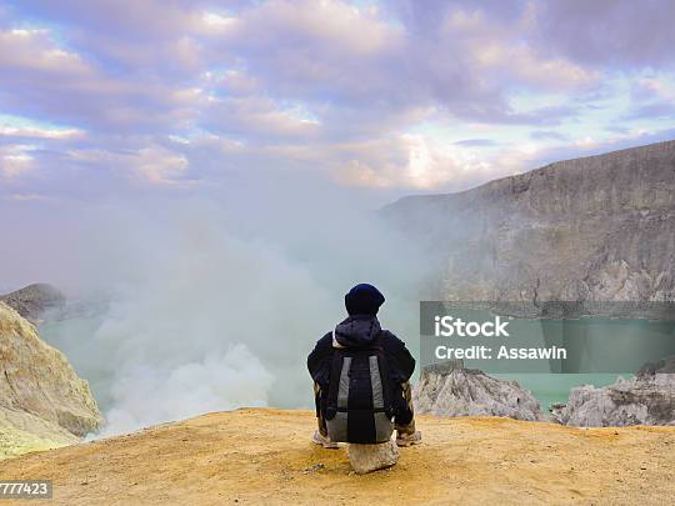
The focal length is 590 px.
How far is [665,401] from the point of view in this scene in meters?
24.7

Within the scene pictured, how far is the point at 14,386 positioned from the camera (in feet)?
47.3

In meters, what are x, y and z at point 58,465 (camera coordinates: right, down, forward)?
(-3.66, 2.79, 7.79)

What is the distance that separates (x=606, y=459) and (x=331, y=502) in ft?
11.8

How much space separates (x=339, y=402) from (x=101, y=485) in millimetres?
2935

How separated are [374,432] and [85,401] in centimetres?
1405

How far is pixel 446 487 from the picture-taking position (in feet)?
19.5

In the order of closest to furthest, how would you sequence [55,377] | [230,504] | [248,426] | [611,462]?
1. [230,504]
2. [611,462]
3. [248,426]
4. [55,377]

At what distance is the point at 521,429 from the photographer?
9.12 m

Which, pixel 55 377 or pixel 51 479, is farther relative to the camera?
pixel 55 377

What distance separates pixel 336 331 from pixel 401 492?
1762 mm

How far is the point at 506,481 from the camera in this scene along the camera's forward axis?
6.13m

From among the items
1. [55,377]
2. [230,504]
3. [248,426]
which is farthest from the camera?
[55,377]

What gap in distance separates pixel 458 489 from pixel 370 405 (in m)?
1.19

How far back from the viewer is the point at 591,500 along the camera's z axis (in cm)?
561

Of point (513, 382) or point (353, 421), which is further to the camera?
point (513, 382)

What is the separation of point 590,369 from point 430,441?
227 ft

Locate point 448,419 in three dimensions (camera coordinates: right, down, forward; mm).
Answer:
(2056, 3090, 10851)

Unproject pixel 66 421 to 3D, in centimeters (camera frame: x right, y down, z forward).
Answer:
(-705, 441, 1549)

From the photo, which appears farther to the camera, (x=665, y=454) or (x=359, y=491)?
(x=665, y=454)

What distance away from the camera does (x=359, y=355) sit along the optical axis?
6.28m

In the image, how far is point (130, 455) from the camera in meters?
8.03

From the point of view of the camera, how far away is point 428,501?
5554 mm
